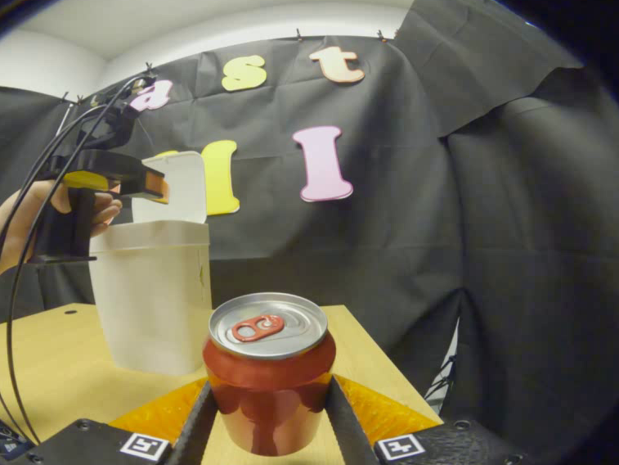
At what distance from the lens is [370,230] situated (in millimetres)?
824

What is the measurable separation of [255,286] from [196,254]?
1.354 feet

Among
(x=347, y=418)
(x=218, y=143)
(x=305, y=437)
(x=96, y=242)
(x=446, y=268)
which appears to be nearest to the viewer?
(x=347, y=418)

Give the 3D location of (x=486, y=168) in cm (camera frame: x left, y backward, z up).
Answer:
(-53.0, -62.2, 23.3)

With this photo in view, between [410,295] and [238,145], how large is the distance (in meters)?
0.830

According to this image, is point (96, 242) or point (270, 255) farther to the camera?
point (270, 255)

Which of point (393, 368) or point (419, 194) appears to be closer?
point (393, 368)

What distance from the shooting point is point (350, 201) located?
82.6 centimetres

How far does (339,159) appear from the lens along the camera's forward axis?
832mm

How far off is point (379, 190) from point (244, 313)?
0.787m

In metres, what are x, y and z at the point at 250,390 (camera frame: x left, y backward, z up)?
(0.022, -0.084, -0.071)

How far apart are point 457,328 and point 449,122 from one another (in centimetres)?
81.7

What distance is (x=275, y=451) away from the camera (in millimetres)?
99

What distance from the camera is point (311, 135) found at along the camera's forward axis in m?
0.846

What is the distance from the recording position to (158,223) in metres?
0.351

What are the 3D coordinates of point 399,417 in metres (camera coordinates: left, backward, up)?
(-0.042, -0.078, -0.084)

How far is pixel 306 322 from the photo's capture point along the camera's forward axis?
4.29 inches

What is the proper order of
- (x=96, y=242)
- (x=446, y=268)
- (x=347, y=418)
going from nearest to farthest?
(x=347, y=418), (x=96, y=242), (x=446, y=268)

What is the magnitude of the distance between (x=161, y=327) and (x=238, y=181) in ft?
2.057

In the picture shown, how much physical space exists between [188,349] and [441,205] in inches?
33.31

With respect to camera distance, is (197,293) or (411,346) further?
(411,346)

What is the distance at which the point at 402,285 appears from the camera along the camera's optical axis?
2.641 ft

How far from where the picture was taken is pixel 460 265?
0.783m
